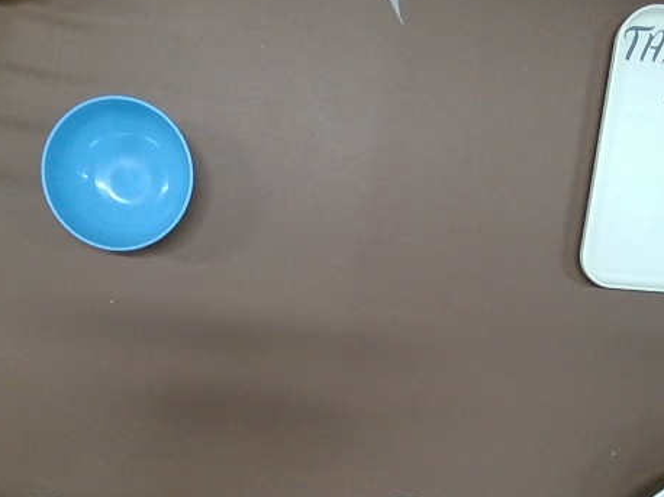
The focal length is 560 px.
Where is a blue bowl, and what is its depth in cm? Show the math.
Location: (118, 164)
Endpoints: (118, 96), (118, 249)
Span in the image = 249 − 96 = 153 px
True span ≈ 13.5 cm
Distance = focal length × true span ÷ span in the image = 560 × 13.5 ÷ 153 = 49.4 cm
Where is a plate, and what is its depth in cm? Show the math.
Location: (656, 222)
Endpoints: (652, 6), (652, 290)
Span in the image = 290 − 6 = 284 px
True span ≈ 26.9 cm
Distance = focal length × true span ÷ span in the image = 560 × 26.9 ÷ 284 = 53.0 cm
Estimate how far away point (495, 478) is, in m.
0.594
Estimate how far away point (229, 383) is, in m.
0.578
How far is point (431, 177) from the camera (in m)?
0.547
